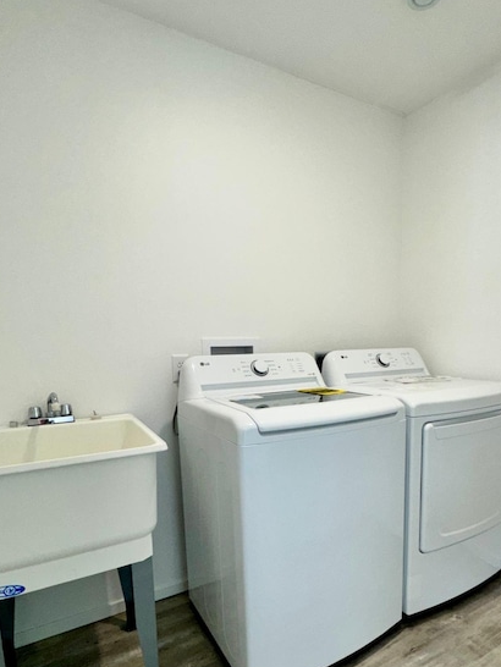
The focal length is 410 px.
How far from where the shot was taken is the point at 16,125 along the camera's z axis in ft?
5.26

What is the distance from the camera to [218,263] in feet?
6.12

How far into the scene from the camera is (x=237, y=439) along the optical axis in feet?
3.54

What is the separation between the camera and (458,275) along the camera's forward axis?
1.99m

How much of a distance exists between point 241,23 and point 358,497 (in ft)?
5.93

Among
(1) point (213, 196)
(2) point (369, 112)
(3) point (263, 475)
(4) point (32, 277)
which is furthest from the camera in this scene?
(2) point (369, 112)

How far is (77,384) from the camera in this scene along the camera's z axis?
1.61 meters

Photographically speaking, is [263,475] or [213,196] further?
[213,196]

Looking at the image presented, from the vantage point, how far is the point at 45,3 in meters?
1.68

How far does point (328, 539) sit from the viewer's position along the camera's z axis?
115 centimetres

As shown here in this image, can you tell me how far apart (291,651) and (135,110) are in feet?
6.47

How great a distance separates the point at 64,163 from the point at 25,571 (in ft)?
4.37

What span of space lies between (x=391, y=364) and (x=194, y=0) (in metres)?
1.61

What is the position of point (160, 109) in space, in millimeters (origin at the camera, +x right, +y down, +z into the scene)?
(-323, -834, 1814)

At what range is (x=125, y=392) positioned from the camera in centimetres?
168

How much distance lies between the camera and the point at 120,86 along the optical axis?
69.3 inches

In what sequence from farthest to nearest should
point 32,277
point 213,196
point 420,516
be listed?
point 213,196
point 32,277
point 420,516

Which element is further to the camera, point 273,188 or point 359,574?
point 273,188

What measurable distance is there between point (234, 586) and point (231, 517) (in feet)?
0.74

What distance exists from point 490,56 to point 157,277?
1704 mm

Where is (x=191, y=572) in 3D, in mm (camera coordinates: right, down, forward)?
(-244, 993, 1590)

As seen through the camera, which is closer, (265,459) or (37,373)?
(265,459)

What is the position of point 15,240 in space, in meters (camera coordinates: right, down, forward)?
(-0.77, -0.29, 1.57)
